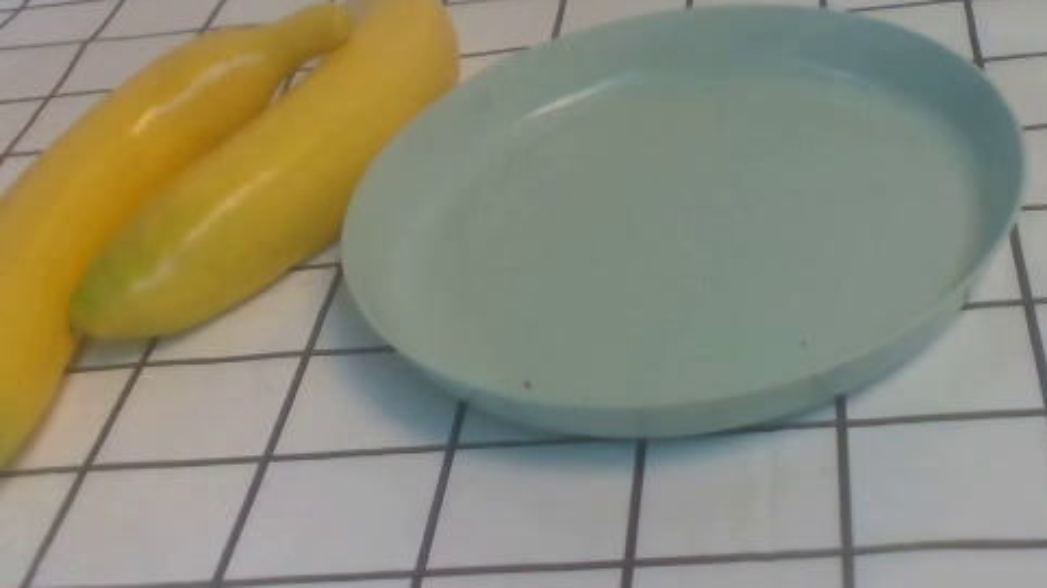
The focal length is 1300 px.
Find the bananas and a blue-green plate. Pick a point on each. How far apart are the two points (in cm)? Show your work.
Bananas: at (263, 152), depth ~ 37.3 cm
Blue-green plate: at (696, 209), depth ~ 37.8 cm
Gap across the image ~ 12.4 cm
Depth gap = 37.8 - 37.3 = 0.5 cm
Total distance = sqrt(gap across the image**2 + depth gap**2) = sqrt(12.4**2 + 0.5**2) = 12.4 cm
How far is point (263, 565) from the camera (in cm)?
30.3
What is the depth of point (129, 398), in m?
0.352
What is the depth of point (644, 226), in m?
0.375
